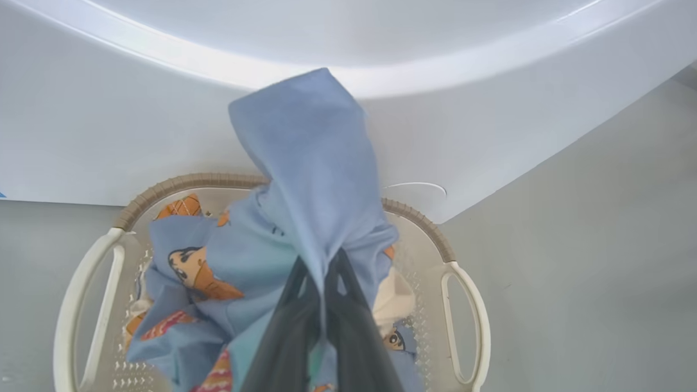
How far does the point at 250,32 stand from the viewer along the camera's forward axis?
6.93 inches

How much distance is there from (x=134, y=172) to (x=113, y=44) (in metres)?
0.14

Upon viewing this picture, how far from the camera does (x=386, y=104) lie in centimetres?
22.9

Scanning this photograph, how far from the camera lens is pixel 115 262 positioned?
21.1cm

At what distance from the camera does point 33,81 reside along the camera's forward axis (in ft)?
0.53

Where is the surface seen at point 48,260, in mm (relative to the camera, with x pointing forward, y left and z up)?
(284, 293, -63)

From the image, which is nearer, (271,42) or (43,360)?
(271,42)

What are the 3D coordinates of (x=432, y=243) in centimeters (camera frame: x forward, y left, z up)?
(30.8, -8.1, -4.6)

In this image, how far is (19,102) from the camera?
17.3cm

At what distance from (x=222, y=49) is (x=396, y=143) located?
0.16 m

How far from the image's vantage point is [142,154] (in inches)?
9.48

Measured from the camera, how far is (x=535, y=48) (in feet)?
0.66

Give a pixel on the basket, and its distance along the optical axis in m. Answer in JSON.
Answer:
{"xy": [203, 181], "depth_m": 0.250}

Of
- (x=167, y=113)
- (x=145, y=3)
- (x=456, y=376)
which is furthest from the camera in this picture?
(x=456, y=376)

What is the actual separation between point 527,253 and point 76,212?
626 millimetres

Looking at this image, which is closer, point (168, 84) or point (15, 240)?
point (168, 84)

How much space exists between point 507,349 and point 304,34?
18.33 inches

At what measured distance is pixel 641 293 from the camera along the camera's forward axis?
1.962ft
